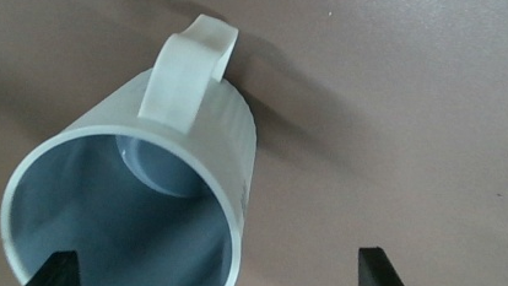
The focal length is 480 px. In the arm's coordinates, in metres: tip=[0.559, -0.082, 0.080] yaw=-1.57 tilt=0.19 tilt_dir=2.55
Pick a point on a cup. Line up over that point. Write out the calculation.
Cup: at (139, 188)
Going straight down, the gripper lands at: (220, 255)
Error right in the image ≈ -0.054 m
Error up in the image ≈ -0.015 m (measured parallel to the ground, though from here the point appears above the landing spot)
Image right, in the arm's axes = (cos(yaw), sin(yaw)) = (cos(-1.57), sin(-1.57)) = (0.001, -1.000)
Image up, in the arm's axes = (-sin(yaw), cos(yaw)) = (1.000, 0.001)
Move = error right · image right + error up · image up = -0.054 · (0.001, -1.000) + (-0.015) · (1.000, 0.001) = (-0.015, 0.054) m
Goal = tip + move = (0.559, -0.082) + (-0.015, 0.054) = (0.544, -0.028) m
Distance to move = √((-0.015)² + 0.054²) = 0.056 m
Lined up already (within 0.02 m)? 0.056 ≥ 0.02, so no
